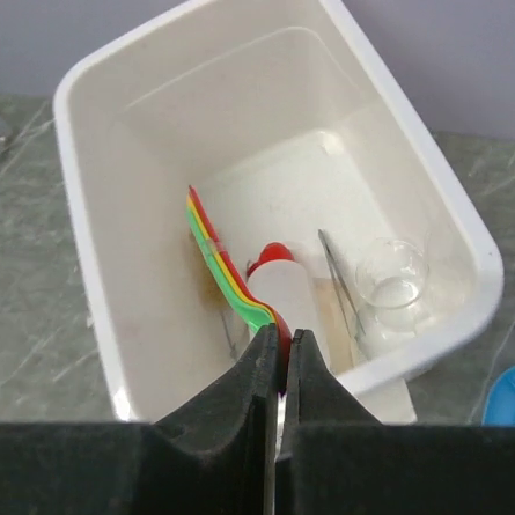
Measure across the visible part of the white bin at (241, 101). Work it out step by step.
Real size ~ 24.3 cm
Opposite edges: (75, 239), (446, 165)
Size in pixels = sqrt((446 - 75)**2 + (239 - 165)**2) = 378 px
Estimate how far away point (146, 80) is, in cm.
42.3
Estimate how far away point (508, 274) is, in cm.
43.9
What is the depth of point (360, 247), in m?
0.477
